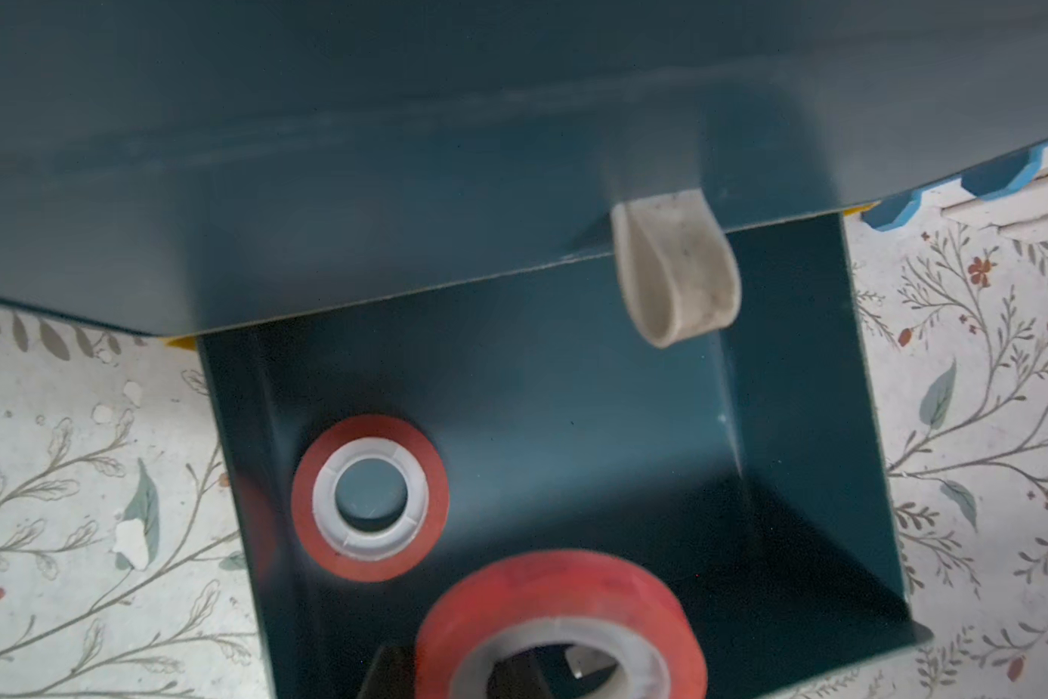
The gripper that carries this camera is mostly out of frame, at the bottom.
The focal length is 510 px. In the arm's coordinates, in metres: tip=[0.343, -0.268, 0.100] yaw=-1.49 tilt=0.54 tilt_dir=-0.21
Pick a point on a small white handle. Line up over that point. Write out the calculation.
Small white handle: at (678, 274)
Where the gripper would land: (465, 669)
Error right in the image ≈ 0.027 m
Error up in the image ≈ 0.064 m
Image right, in the arm's axes = (cos(yaw), sin(yaw)) = (cos(-1.49), sin(-1.49)) = (0.081, -0.997)
Image up, in the arm's axes = (-sin(yaw), cos(yaw)) = (0.997, 0.081)
Move = error right × image right + error up × image up = 0.027 × (0.081, -0.997) + 0.064 × (0.997, 0.081) = (0.066, -0.022) m
Goal = tip + move = (0.343, -0.268) + (0.066, -0.022) = (0.409, -0.290) m
Distance to move = √(0.066² + (-0.022)²) = 0.070 m
Lined up to begin with (within 0.02 m)? 0.070 ≥ 0.02, so no
